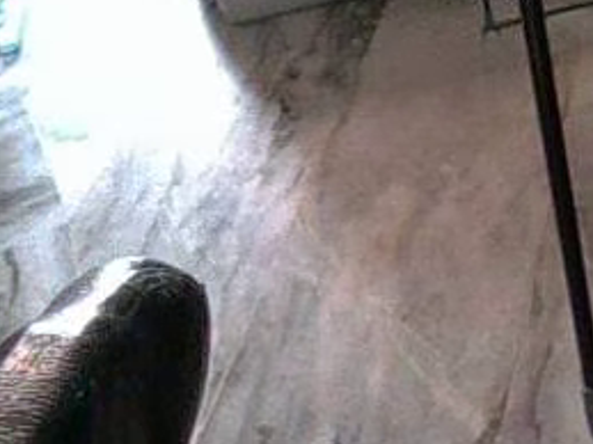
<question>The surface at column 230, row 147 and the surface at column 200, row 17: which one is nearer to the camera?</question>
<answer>the surface at column 230, row 147</answer>
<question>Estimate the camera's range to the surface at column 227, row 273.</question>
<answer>0.971 m</answer>
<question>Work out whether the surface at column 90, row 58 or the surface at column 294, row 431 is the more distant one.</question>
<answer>the surface at column 90, row 58</answer>
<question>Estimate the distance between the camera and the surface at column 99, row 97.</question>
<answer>1.223 m</answer>
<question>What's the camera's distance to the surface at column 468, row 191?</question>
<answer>0.963 m</answer>
